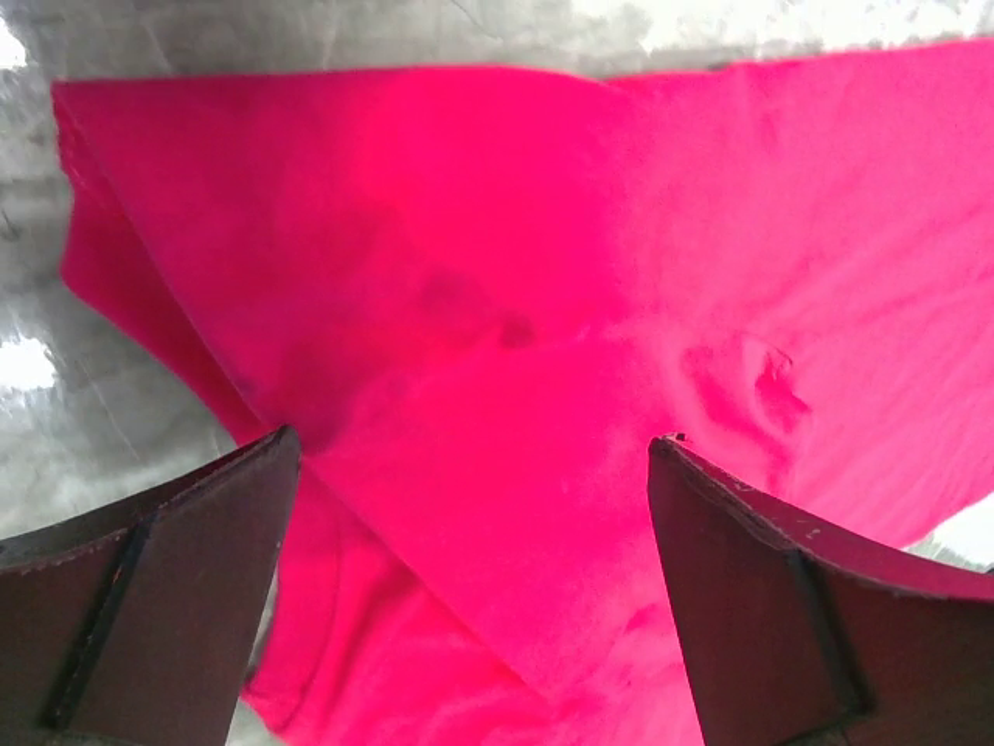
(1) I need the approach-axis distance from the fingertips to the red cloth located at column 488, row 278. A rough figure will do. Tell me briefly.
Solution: Roughly 5 centimetres.
